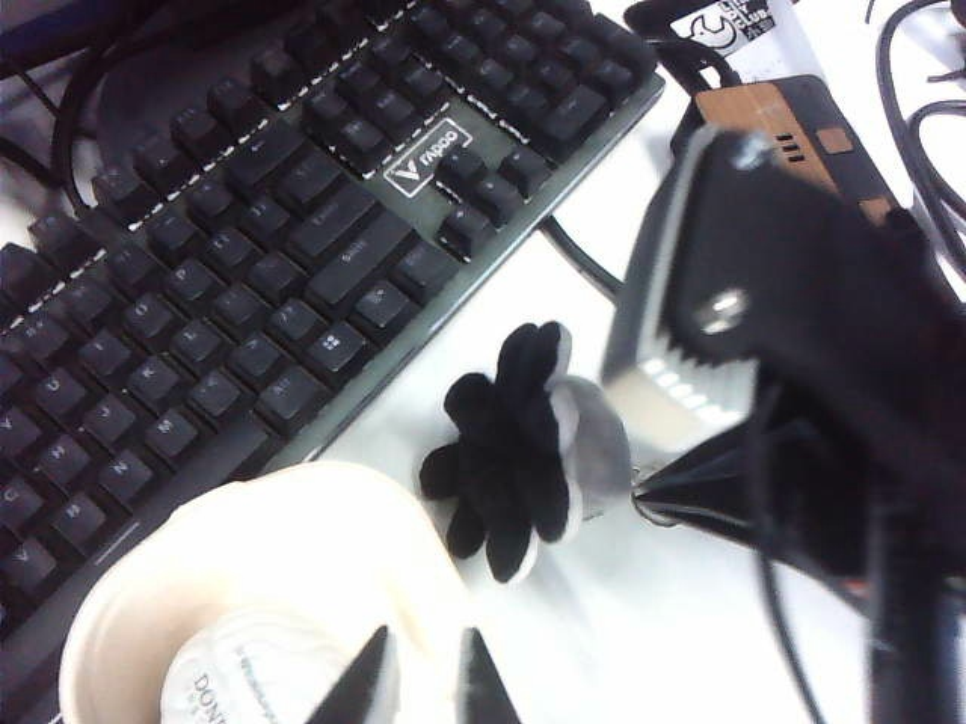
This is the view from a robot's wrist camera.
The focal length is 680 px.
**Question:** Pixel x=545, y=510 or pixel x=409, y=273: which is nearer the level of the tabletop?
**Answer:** Pixel x=409, y=273

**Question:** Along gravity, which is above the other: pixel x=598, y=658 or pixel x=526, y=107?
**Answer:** Pixel x=526, y=107

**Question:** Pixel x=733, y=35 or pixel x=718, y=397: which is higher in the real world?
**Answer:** Pixel x=718, y=397

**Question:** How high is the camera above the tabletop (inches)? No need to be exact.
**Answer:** Around 11 inches

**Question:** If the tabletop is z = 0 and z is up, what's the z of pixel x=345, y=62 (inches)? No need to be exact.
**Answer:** Around 2 inches

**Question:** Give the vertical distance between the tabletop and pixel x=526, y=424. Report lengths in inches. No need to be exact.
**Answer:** Around 2 inches

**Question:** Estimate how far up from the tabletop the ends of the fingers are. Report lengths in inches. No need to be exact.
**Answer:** Around 7 inches

